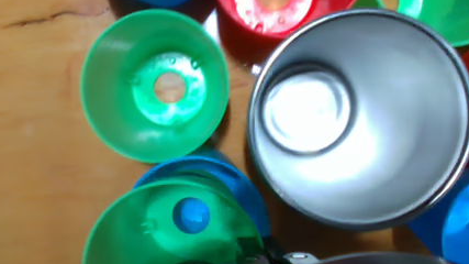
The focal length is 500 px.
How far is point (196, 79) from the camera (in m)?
0.338
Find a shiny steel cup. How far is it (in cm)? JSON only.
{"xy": [360, 114], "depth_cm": 32.5}
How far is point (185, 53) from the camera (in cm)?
33.3
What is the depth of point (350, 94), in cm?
33.0
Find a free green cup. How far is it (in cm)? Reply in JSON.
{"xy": [157, 83], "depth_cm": 34.3}
